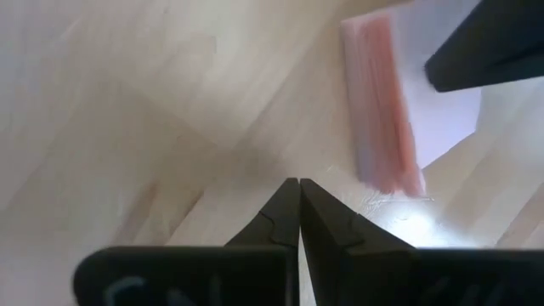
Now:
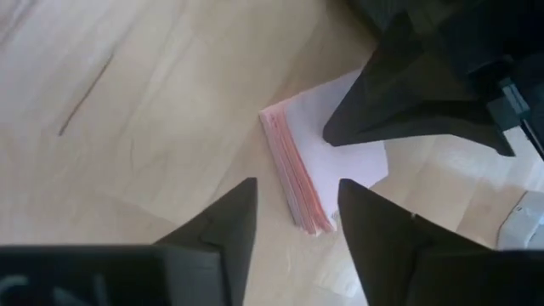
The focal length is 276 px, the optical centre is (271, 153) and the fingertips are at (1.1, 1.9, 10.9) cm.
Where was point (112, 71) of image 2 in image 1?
out of view
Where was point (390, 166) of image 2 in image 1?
[480, 118]
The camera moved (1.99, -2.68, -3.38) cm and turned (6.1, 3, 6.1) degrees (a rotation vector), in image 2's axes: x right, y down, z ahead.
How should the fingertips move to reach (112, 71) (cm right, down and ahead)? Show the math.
Match in image 1: out of view, so can't triangulate
Depth by eye ≈ 10.7 cm
Right of the camera = (x − centre x) × depth ÷ focal length = (112 − 271) × 10.7 ÷ 276 = -6.2 cm
Down from the camera = (y − centre y) × depth ÷ focal length = (71 − 153) × 10.7 ÷ 276 = -3.2 cm
From the fingertips = (right, down, depth) − fingertips = (-6.2, -3.2, 10.7) − (1.1, 1.9, 10.9) = (-7.3, -5.1, -0.2) cm
Between the fingers? no
